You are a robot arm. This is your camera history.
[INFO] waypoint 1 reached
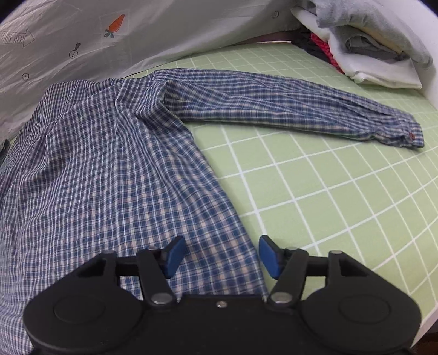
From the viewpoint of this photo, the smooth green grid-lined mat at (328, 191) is 7.2 inches away.
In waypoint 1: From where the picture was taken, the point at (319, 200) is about 7.1 inches away.
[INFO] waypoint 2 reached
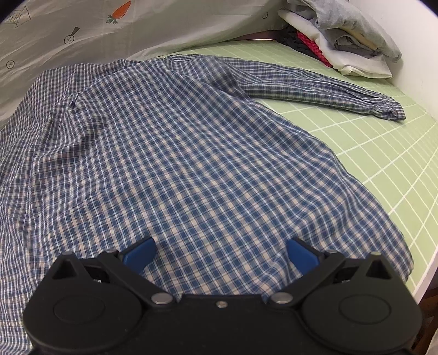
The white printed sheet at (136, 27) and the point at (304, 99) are 16.6 inches apart.
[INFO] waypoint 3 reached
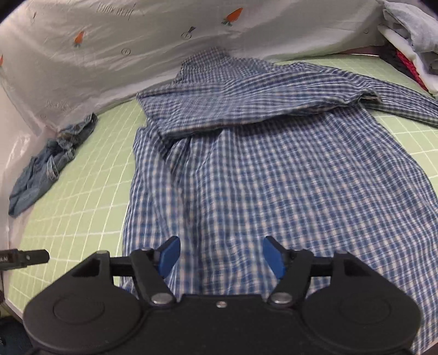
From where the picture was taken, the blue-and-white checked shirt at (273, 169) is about 9.0 inches away.
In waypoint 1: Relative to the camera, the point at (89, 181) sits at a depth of 8.6 inches.
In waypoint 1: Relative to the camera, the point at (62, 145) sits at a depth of 9.6 inches.
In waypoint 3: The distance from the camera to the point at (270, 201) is 8.1 inches.
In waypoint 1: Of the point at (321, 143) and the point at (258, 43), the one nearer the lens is the point at (321, 143).
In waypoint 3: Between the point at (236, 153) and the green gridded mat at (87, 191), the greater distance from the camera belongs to the green gridded mat at (87, 191).
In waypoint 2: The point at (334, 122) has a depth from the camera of 9.9 inches.
